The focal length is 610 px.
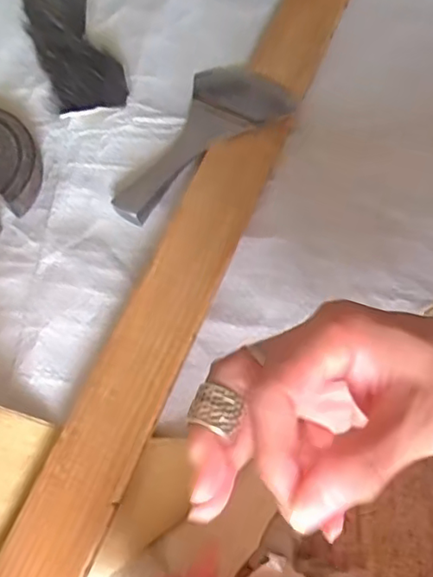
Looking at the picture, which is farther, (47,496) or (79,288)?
(79,288)

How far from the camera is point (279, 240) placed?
15.40 inches

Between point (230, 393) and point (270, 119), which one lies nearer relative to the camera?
point (230, 393)

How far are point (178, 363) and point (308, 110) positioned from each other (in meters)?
0.201

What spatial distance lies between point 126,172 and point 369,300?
0.181 metres

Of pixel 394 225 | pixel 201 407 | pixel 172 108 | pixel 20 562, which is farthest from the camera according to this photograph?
pixel 172 108

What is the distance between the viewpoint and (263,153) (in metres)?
0.411

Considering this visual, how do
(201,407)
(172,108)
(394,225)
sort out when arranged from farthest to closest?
(172,108), (394,225), (201,407)

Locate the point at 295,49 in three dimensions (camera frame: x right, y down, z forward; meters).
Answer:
(0.056, -0.171, 0.451)

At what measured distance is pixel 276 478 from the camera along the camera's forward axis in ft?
0.718

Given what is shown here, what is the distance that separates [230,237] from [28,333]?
13.5cm

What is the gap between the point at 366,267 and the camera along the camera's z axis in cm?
37.9

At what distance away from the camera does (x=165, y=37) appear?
0.462m

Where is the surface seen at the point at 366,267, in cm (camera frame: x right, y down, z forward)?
(9.2, -1.3, 37.9)

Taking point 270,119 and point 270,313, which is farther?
point 270,119

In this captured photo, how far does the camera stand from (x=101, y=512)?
309 millimetres

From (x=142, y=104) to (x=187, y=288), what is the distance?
6.08 inches

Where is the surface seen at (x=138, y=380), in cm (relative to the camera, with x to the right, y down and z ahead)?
(-4.3, 5.1, 33.9)

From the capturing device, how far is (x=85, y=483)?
314 mm

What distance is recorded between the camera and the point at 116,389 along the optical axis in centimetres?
33.7

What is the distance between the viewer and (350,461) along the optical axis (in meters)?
0.215

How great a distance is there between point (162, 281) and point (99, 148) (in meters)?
0.120

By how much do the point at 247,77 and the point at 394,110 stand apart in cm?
10.4
